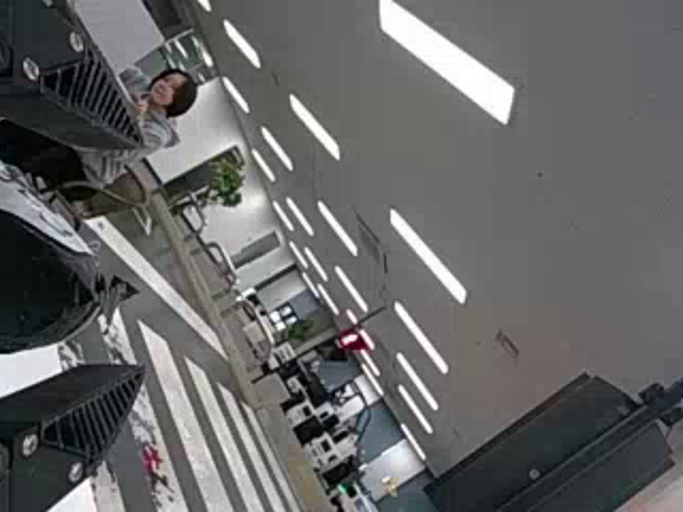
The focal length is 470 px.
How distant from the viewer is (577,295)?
3.037m

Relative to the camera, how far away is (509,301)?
12.800 ft

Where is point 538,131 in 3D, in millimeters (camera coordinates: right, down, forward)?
(1064, -678, 2596)

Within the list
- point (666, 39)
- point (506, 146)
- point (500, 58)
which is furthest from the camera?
point (506, 146)

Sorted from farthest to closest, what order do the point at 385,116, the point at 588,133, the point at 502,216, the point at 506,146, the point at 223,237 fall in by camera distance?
1. the point at 223,237
2. the point at 385,116
3. the point at 502,216
4. the point at 506,146
5. the point at 588,133

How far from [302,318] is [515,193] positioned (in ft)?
18.756

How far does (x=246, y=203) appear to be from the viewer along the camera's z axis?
8.040 meters

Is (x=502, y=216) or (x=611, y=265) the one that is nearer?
(x=611, y=265)

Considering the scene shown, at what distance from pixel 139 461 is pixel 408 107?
305.1cm

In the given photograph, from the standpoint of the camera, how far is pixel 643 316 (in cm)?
261.9

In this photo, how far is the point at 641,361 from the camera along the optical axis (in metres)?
2.838

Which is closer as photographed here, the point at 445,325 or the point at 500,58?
the point at 500,58

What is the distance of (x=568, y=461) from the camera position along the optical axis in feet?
4.661

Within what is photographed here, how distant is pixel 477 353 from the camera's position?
511.1cm

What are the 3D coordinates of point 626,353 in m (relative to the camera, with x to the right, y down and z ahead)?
(1.698, 0.583, 2.908)

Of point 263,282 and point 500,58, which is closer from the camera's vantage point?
point 500,58

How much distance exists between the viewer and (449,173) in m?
3.638

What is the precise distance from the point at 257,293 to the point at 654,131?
684.6 cm

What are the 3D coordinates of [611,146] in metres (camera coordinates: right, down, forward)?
(1.242, -0.509, 2.236)

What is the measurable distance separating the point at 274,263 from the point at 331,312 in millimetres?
1358

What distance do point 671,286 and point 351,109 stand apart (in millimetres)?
3141

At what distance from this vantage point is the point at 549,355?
3752mm

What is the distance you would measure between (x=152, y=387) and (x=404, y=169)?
109.23 inches
